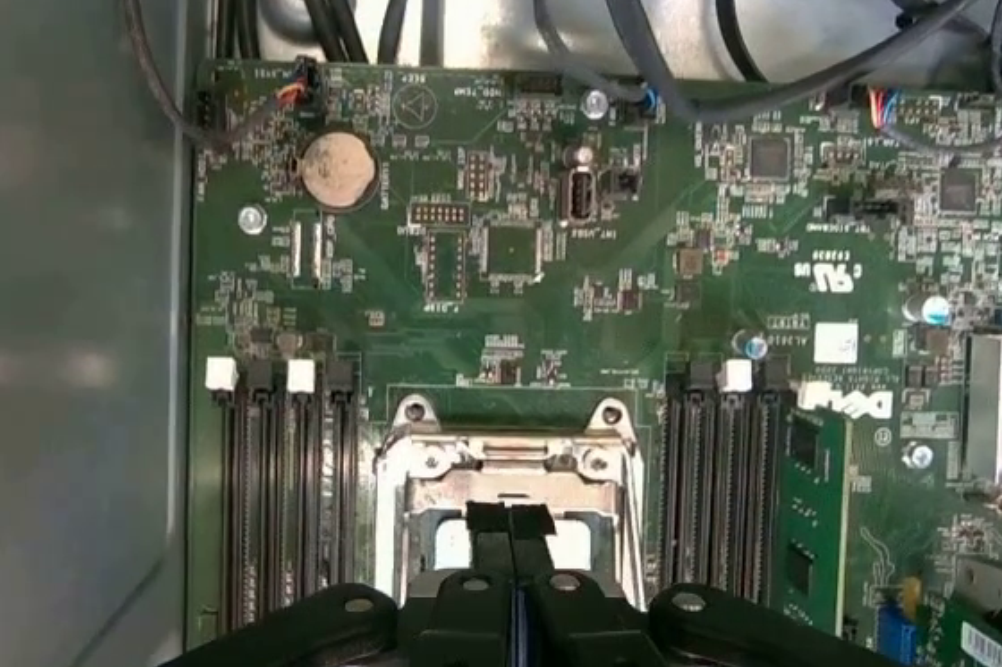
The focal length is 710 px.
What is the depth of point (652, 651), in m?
0.090
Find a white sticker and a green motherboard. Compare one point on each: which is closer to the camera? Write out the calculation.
White sticker: pixel (979, 646), depth ≈ 17.7 cm
Green motherboard: pixel (510, 253), depth ≈ 20.3 cm
Comparison: 17.7 < 20.3
Closer: white sticker
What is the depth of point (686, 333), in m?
0.206
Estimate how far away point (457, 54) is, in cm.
21.5
